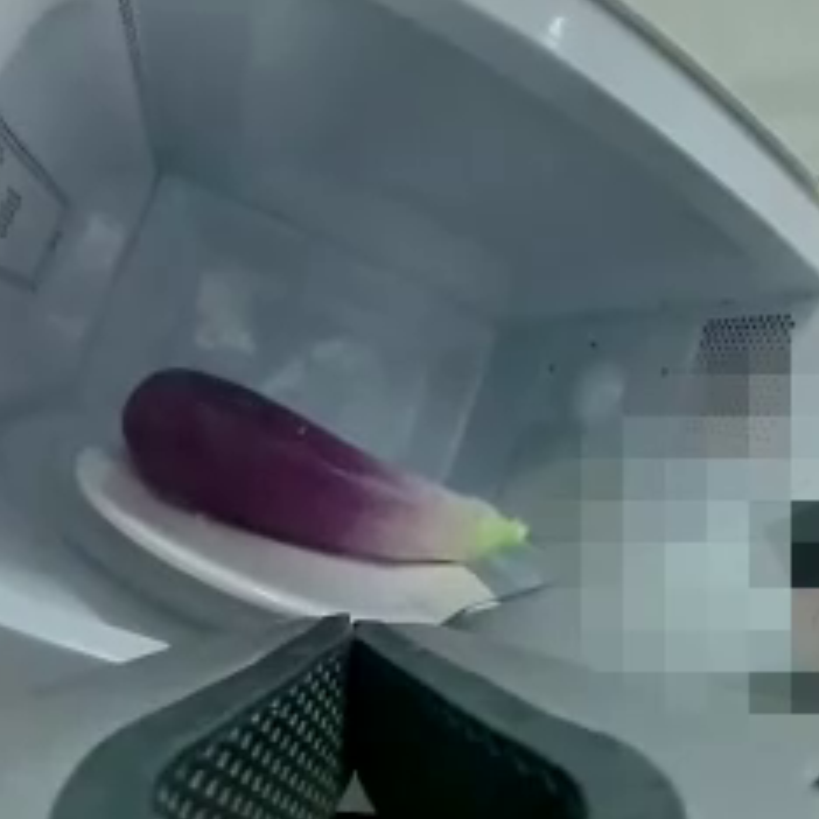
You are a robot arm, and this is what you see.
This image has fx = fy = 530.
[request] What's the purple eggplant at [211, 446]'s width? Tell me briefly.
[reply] I'd put it at 3.5 cm.
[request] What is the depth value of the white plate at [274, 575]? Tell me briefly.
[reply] Around 14.8 cm.
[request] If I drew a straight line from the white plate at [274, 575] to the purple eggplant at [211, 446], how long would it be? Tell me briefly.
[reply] Straight line: 4.3 cm.
